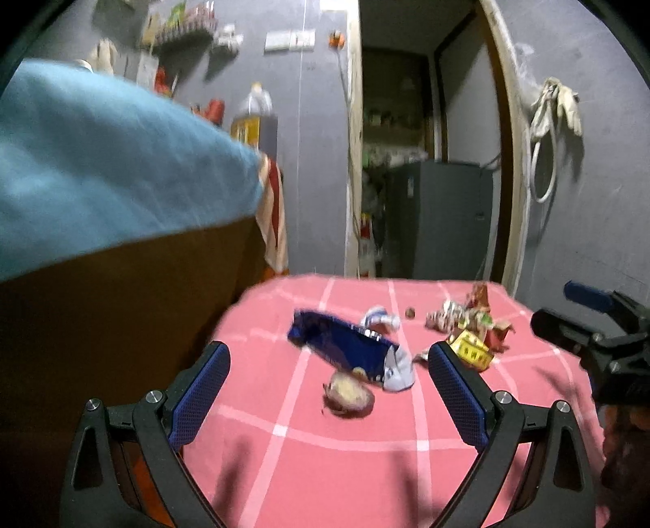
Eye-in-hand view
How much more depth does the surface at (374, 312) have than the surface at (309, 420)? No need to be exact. Seen from the camera, the surface at (374, 312) lies further off than the surface at (309, 420) by about 14 cm.
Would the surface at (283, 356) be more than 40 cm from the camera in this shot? no
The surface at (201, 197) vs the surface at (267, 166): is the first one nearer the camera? yes
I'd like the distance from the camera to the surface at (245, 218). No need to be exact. The z-distance from the camera to the surface at (245, 218) is 38 cm.
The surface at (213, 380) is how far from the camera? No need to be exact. The surface at (213, 380) appears at a camera distance of 9 cm.
